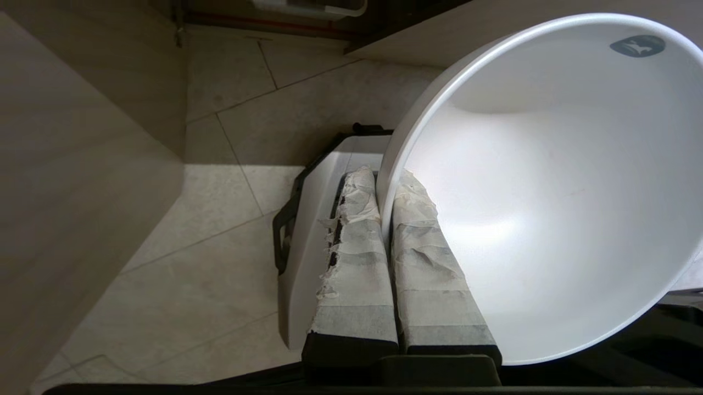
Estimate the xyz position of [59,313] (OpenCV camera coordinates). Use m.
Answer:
(-0.337, 0.127, 0.405)

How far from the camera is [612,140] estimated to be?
120mm

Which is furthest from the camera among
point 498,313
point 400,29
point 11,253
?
point 400,29

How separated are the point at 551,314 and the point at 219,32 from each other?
3.063 feet

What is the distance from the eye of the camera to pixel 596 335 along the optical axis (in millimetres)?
126

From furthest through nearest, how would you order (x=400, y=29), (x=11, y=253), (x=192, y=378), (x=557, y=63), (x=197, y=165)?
1. (x=192, y=378)
2. (x=197, y=165)
3. (x=400, y=29)
4. (x=11, y=253)
5. (x=557, y=63)

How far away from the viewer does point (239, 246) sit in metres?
1.092

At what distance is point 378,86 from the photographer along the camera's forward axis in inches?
41.92

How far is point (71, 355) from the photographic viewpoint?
105.6 cm

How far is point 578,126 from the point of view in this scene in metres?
0.121

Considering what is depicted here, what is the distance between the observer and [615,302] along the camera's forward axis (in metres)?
0.126

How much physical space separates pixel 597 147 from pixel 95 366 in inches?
55.16

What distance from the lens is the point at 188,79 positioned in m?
0.936

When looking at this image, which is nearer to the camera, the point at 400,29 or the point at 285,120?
the point at 400,29

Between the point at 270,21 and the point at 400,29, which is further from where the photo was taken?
the point at 270,21

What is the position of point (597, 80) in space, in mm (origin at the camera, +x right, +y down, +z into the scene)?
(74, -37, 105)

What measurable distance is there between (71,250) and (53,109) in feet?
0.588

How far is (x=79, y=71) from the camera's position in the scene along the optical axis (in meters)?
0.408

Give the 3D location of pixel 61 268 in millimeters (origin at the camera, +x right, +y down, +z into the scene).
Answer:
(-347, 78, 419)

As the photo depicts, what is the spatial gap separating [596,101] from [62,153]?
0.496m

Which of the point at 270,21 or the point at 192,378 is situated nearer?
the point at 270,21

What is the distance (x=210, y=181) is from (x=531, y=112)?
102.3 cm

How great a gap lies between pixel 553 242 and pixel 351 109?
0.977 metres
